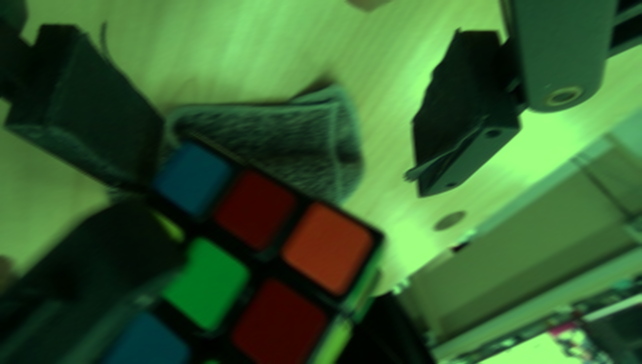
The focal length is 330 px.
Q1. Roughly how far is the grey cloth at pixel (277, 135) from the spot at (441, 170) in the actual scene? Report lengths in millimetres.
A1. 144 mm

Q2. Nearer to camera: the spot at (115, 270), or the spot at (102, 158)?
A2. the spot at (115, 270)

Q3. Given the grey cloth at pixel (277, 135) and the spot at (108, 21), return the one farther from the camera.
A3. the grey cloth at pixel (277, 135)

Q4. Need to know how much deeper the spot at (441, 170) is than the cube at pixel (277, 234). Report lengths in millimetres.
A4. 23 mm

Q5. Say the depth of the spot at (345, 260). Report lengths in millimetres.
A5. 76 mm

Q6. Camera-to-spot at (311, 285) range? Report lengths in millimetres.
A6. 75 mm

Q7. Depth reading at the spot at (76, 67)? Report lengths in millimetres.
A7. 80 mm

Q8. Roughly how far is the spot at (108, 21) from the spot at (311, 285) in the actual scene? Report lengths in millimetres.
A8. 157 mm

